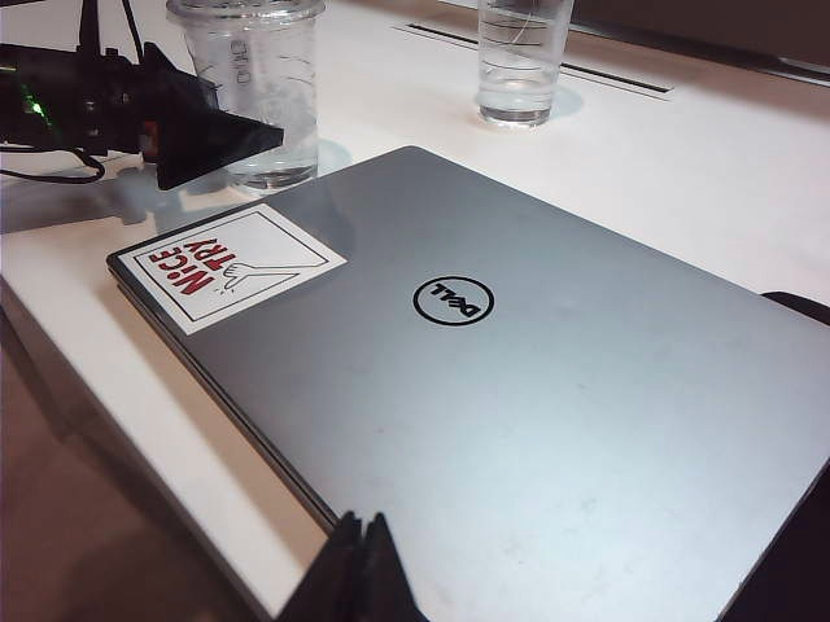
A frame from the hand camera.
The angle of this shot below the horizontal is 39°.
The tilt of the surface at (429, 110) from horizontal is 0°.
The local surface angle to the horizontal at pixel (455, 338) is 1°.
